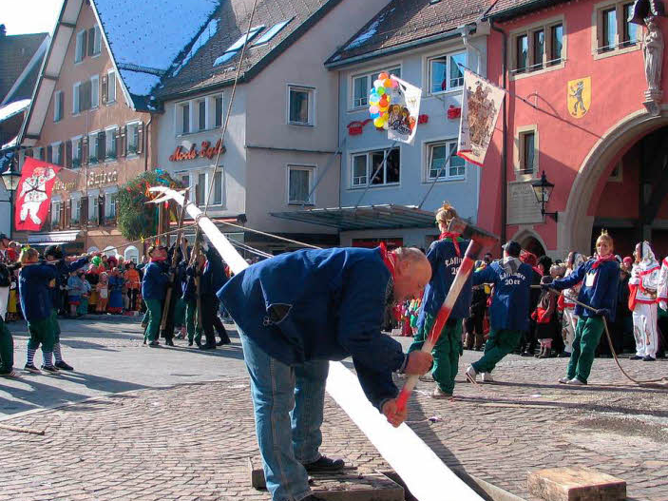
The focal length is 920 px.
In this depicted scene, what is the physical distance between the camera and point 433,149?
105ft

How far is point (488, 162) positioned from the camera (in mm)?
28875

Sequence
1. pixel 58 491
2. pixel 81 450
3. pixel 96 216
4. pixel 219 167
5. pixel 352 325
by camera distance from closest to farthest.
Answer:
pixel 352 325 < pixel 58 491 < pixel 81 450 < pixel 219 167 < pixel 96 216

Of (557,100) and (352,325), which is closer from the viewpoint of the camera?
(352,325)

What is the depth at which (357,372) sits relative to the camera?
5018mm

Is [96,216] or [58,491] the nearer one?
[58,491]

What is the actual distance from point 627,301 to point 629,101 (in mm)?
9266

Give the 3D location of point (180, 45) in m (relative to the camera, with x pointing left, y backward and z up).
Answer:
(7.34, -44.41, 9.79)

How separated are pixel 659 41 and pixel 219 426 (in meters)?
18.4

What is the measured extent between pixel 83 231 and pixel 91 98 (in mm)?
6710

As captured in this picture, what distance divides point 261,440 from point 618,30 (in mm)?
21842

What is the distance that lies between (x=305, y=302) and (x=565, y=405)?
5315mm

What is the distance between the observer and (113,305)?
28.6m

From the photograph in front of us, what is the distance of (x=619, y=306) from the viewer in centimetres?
1652

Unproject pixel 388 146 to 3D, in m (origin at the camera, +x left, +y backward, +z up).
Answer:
(-2.01, -34.23, 3.83)

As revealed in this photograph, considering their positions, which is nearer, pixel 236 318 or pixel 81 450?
pixel 236 318

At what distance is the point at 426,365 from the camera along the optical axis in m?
4.92

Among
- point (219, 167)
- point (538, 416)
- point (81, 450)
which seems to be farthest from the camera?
point (219, 167)

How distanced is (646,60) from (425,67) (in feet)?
33.4

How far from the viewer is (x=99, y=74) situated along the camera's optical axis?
45.8m

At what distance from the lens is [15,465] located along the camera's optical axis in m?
6.49

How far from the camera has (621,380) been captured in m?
12.0

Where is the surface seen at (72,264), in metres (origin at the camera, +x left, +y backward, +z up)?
(4.01, -14.30, -0.22)
